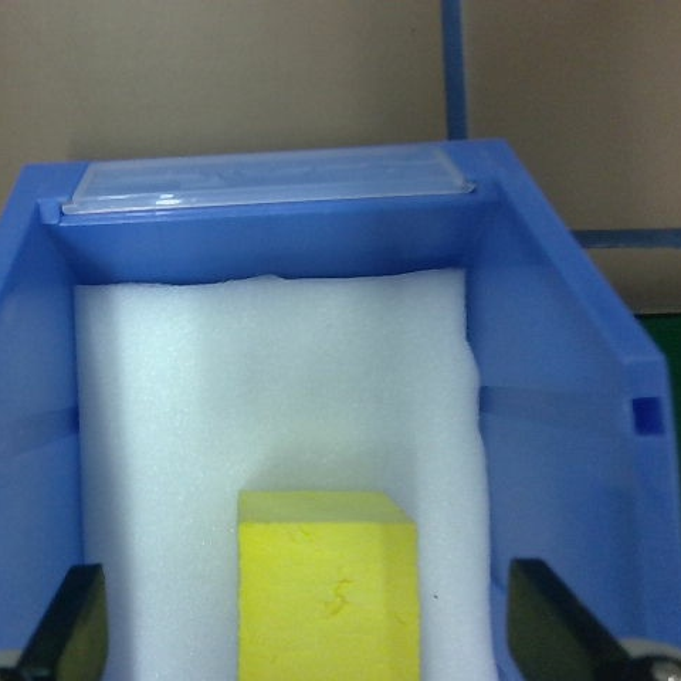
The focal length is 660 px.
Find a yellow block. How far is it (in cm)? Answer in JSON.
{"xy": [328, 582], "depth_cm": 21.4}
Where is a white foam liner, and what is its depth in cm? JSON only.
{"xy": [263, 385], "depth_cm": 27.8}
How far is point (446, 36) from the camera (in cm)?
32.1
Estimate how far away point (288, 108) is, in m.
0.318
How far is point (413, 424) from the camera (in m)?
0.276
